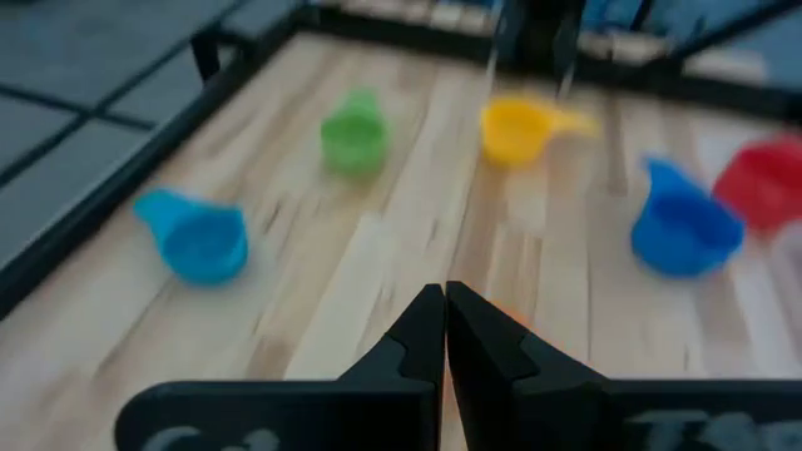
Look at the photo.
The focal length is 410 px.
- the red cup at x=758, y=183 z-depth: 15.1 in.
- gripper opening for the blue cup at x=196, y=227: 3.3 in.
- the blue cup at x=196, y=227 → the red cup at x=758, y=183 length: 20.5 in.
